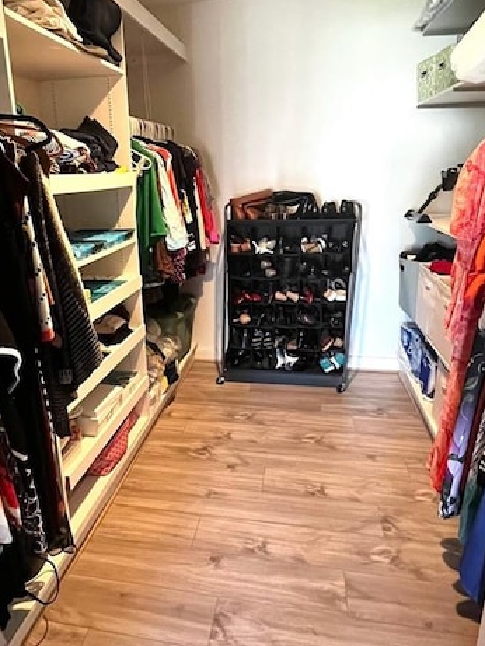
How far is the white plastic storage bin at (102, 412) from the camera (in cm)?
206.4
